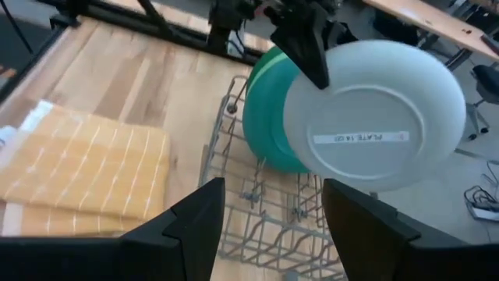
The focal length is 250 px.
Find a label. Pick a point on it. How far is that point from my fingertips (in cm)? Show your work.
Where the fingertips would meet: pixel (276, 184), depth ≈ 10.9 cm
Label: pixel (361, 138), depth ≈ 28.1 cm
Ahead = object depth - fingertip depth = 28.1 - 10.9 = 17.2 cm
Right of the fingertips ≈ 11.2 cm
Down from the fingertips ≈ -2.2 cm
Straight-line distance = √(ahead² + right² + down²) = √(17.2² + 11.2² + (-2.2)²) = 20.6 cm
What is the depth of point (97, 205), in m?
0.384
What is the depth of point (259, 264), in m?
0.438
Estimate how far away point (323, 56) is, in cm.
26.1
